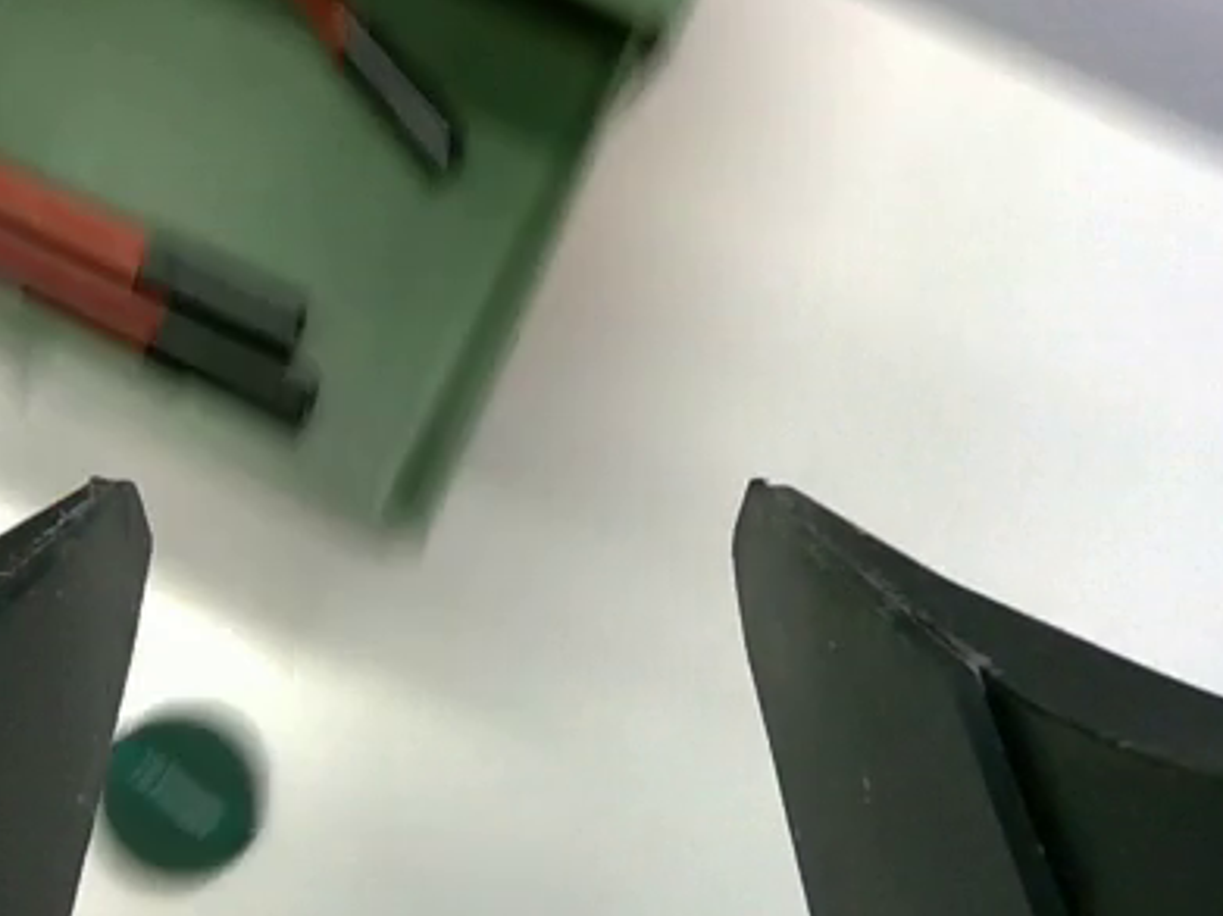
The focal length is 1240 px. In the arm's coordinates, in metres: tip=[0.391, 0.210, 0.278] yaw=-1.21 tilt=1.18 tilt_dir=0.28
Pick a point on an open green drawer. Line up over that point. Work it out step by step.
Open green drawer: at (473, 389)
Going straight down, the gripper lands at: (277, 655)
Offset right in the picture ≈ 0.030 m
Offset up in the picture ≈ 0.048 m
Picture right, in the arm's axes = (cos(yaw), sin(yaw)) = (cos(-1.21), sin(-1.21)) = (0.353, -0.936)
Picture up, in the arm's axes = (-sin(yaw), cos(yaw)) = (0.936, 0.353)
Move = offset right × picture right + offset up × picture up = 0.030 × (0.353, -0.936) + 0.048 × (0.936, 0.353) = (0.056, -0.011) m
New position = tip + move = (0.391, 0.210) + (0.056, -0.011) = (0.447, 0.199) m
Distance to move = √(0.056² + (-0.011)²) = 0.057 m
Already lined up (within 0.02 m)? 0.057 ≥ 0.02, so no
